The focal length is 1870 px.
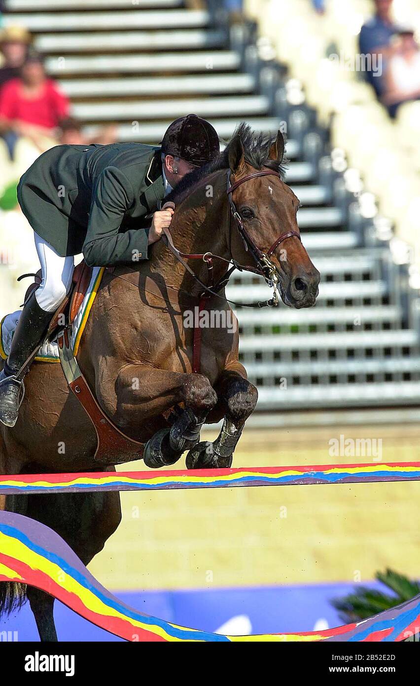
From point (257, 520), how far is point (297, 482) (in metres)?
6.95

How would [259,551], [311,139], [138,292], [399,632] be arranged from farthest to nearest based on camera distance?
[311,139], [259,551], [138,292], [399,632]

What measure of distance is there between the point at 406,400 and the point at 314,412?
72 cm

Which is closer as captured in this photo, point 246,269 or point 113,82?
point 246,269

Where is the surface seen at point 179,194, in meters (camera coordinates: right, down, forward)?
(-0.11, -0.53, 6.62)

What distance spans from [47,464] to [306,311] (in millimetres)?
7214

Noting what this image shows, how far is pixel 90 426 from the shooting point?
22.6 ft

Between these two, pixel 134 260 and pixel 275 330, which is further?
pixel 275 330

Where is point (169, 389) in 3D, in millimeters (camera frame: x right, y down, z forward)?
(-135, 153, 6180)

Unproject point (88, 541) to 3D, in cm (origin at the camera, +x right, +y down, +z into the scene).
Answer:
(-52, 85, 800)

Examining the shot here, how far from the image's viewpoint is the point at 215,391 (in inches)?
256

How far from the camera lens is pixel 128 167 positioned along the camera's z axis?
6.46 m

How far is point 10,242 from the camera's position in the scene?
15844mm

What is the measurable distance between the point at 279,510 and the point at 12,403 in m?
5.68

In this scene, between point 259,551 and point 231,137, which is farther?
point 259,551

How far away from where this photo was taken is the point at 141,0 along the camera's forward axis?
19.8 m

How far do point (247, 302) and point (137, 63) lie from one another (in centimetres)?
507

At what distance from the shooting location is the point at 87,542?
26.2 ft

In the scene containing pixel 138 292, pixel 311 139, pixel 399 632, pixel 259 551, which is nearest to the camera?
pixel 399 632

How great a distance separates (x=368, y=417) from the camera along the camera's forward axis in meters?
14.3

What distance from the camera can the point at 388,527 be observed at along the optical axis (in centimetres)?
1256

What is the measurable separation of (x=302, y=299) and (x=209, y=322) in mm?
956

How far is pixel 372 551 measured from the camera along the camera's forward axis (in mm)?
12414
